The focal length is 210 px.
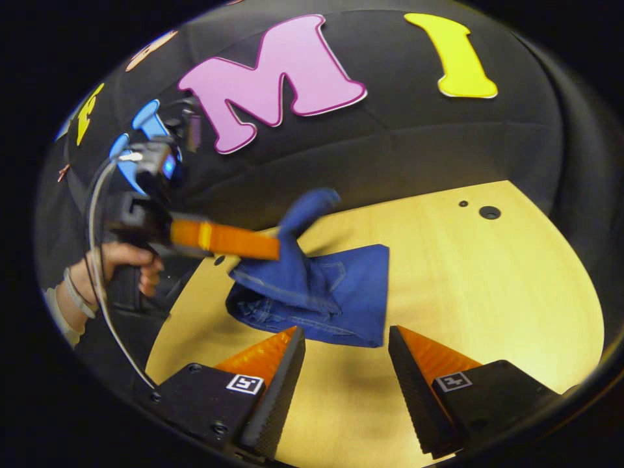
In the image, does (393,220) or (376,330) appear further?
(393,220)

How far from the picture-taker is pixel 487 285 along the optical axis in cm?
23.8

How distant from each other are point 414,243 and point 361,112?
0.344m

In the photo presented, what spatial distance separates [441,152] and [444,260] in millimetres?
301

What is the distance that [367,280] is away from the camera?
37.5 cm

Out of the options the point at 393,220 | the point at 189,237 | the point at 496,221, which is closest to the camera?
the point at 189,237

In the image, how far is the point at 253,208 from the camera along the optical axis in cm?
62.8

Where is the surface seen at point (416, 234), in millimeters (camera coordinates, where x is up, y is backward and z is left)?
(-2, -428, -235)

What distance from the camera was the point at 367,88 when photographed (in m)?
0.314

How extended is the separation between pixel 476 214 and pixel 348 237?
33.2cm

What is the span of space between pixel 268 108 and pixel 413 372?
20.41 inches

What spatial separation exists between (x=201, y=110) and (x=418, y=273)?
0.646 meters

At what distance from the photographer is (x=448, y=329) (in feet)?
0.737

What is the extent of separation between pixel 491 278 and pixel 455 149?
356mm

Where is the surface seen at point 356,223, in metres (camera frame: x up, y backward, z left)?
(0.033, -0.553, -0.120)

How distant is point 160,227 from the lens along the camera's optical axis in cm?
20.9

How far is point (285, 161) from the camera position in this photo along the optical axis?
48.9 centimetres

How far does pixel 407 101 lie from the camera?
1.037 ft

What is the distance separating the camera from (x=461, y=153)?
0.382m

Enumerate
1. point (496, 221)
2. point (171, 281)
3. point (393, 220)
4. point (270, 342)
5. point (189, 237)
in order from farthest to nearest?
point (171, 281), point (393, 220), point (496, 221), point (189, 237), point (270, 342)

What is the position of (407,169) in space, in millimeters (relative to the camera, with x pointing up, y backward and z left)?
(189, -462, -237)

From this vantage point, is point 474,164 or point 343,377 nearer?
point 343,377

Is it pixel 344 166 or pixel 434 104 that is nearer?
pixel 434 104
